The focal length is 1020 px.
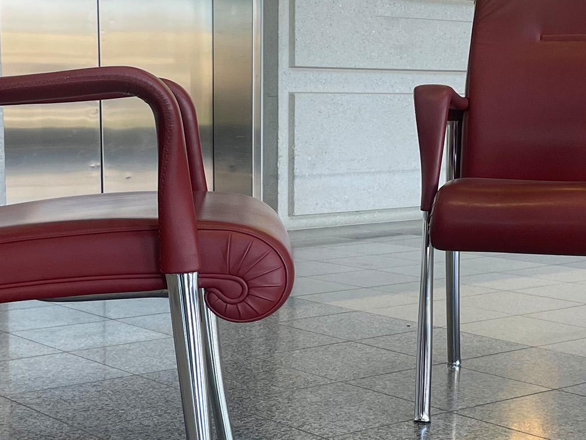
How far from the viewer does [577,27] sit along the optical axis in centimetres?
233

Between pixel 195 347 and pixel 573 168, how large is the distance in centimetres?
139

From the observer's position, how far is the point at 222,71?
4.94 meters

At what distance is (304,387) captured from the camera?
215 centimetres

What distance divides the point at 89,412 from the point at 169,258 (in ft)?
2.96

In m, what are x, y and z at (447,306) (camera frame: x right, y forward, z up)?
(0.34, 2.30, -0.19)

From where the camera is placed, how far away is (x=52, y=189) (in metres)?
4.48

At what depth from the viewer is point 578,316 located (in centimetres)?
295

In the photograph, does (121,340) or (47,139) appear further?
(47,139)

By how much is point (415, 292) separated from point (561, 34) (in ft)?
3.93

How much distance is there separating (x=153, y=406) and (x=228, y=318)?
87cm

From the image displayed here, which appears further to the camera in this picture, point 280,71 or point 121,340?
point 280,71

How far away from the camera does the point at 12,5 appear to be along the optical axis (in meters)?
4.32

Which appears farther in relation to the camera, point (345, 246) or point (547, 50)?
point (345, 246)

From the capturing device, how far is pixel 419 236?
487 centimetres

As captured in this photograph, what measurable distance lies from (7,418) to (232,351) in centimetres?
70

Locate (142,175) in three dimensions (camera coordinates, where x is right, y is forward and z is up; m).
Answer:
(-0.71, 4.75, 0.21)

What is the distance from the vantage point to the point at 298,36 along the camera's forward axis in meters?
4.92

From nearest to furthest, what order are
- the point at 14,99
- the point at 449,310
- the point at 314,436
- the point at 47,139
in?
the point at 14,99, the point at 314,436, the point at 449,310, the point at 47,139

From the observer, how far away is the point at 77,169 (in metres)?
4.54

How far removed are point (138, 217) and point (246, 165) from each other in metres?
3.81

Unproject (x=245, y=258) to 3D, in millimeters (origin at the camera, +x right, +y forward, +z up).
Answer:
(-56, 1185, -44)

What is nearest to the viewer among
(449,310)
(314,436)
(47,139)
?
(314,436)
